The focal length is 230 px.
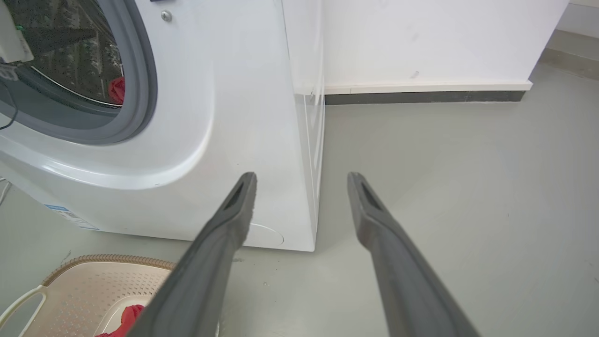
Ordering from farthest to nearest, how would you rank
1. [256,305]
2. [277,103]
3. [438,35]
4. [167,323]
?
1. [438,35]
2. [256,305]
3. [277,103]
4. [167,323]

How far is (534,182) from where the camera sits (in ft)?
1.81

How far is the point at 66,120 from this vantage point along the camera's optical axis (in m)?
0.33

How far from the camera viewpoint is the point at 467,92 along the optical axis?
762 mm

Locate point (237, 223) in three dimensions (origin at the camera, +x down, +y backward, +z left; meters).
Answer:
(0.021, -0.084, 0.022)

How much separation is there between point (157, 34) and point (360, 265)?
1.628 feet

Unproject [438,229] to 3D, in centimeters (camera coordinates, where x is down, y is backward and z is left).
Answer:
(14.3, -50.7, -31.3)

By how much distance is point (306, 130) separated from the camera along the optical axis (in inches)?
11.48

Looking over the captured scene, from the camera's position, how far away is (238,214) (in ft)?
0.28

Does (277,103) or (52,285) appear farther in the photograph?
(52,285)

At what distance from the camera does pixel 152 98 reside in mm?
262

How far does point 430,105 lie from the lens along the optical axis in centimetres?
80.6

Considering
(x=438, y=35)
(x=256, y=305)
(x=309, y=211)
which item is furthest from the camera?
(x=438, y=35)

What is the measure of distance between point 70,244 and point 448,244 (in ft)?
3.06

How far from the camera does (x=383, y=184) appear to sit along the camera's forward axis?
0.61 metres

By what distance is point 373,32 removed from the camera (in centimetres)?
68.9

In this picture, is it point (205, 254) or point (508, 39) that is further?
point (508, 39)

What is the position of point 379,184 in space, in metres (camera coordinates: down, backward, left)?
(0.051, -0.608, -0.216)

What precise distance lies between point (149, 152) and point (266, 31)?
26.3 cm

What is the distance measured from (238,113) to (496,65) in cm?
85.6

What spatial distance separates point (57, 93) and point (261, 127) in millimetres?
386

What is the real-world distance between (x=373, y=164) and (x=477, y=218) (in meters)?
0.27

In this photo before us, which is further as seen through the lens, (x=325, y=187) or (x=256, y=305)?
(x=325, y=187)
